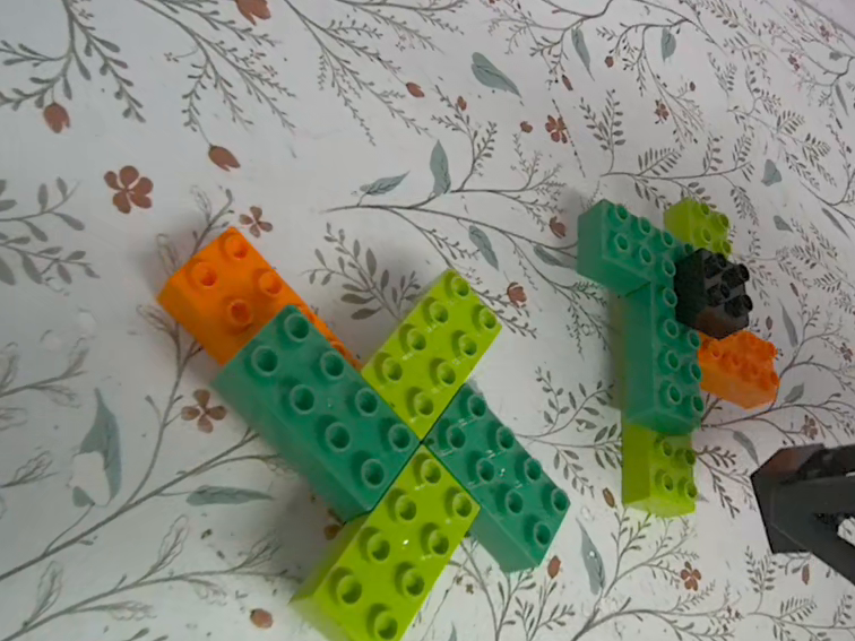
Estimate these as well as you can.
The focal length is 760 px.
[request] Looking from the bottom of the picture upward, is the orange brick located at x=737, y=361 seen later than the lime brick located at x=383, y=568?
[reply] Yes.
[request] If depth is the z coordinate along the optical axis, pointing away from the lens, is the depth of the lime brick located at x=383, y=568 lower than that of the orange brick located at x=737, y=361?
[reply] Yes.
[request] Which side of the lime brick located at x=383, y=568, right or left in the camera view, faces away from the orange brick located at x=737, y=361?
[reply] Left.
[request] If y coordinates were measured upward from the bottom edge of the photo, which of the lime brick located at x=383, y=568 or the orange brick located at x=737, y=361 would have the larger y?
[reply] The orange brick.
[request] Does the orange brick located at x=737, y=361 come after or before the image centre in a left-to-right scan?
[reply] After.
